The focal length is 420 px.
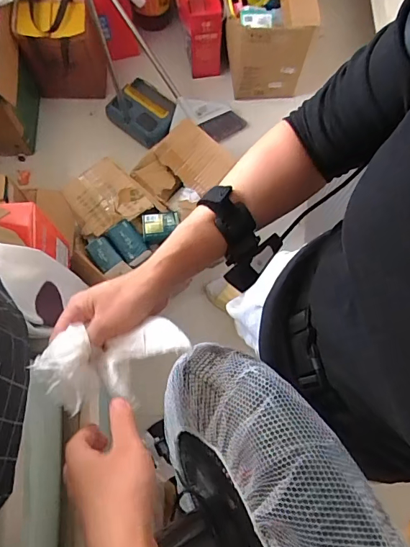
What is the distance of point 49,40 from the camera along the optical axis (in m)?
1.298

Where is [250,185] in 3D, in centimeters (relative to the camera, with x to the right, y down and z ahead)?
(4.6, -8.8, 41.8)

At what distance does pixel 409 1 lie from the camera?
29.0 centimetres

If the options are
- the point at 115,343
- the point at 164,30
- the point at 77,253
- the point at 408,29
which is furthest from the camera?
the point at 164,30

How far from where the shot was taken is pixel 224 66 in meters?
1.573

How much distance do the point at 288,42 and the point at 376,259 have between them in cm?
140.0

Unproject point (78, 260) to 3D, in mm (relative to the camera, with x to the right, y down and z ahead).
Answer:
(-347, -34, 1146)

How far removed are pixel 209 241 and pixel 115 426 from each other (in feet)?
0.621

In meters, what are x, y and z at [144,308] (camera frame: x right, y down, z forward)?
(-0.057, 0.033, 0.396)

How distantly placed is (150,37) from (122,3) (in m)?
0.168

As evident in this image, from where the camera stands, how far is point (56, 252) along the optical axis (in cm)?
108.6

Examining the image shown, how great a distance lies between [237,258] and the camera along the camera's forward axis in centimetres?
43.8

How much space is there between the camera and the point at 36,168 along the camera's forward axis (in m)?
1.519

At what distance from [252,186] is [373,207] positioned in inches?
6.32

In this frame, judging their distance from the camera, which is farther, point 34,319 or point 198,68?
point 198,68

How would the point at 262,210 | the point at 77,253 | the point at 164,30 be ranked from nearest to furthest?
the point at 262,210 → the point at 77,253 → the point at 164,30

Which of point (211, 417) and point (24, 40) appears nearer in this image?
point (211, 417)

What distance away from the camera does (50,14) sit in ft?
4.442

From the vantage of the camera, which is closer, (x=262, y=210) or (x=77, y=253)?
(x=262, y=210)

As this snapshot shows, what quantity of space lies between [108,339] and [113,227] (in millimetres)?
795

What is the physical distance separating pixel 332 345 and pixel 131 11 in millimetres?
1495

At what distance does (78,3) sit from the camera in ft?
4.303

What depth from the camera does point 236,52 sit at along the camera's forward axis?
4.522ft
